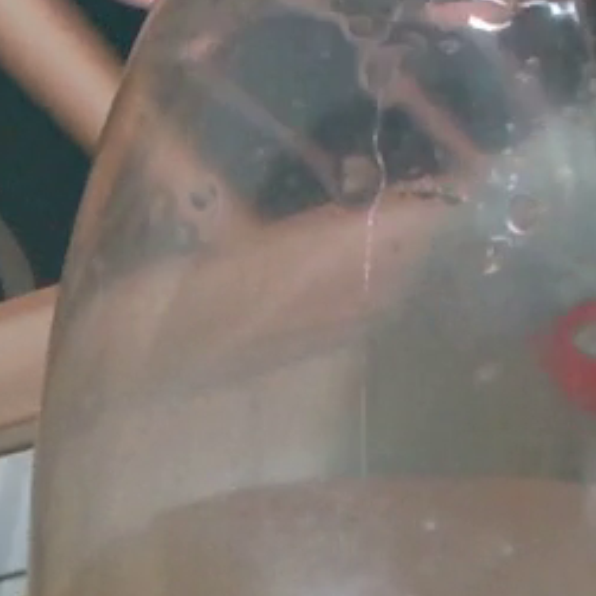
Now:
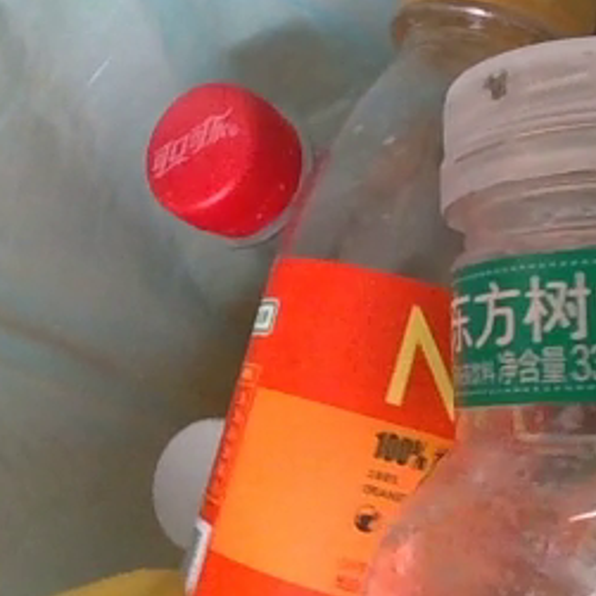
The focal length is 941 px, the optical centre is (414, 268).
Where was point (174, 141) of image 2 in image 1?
hidden
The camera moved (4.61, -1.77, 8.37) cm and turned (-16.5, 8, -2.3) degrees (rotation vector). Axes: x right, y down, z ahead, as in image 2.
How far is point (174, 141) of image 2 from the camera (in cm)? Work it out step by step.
Match in image 1: hidden, so can't triangulate
Depth ≈ 19.0 cm
